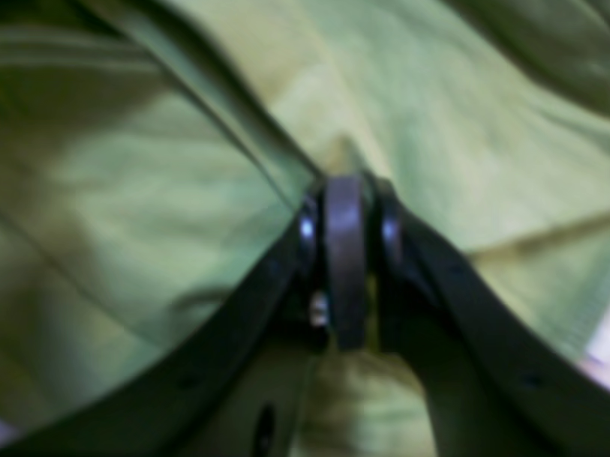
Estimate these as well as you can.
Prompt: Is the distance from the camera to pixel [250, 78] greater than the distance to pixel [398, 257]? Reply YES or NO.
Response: YES

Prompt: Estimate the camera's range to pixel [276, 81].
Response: ~10.9 cm

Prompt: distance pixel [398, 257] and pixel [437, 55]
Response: ~6.3 cm

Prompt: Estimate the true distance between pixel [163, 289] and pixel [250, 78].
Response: ~5.9 cm

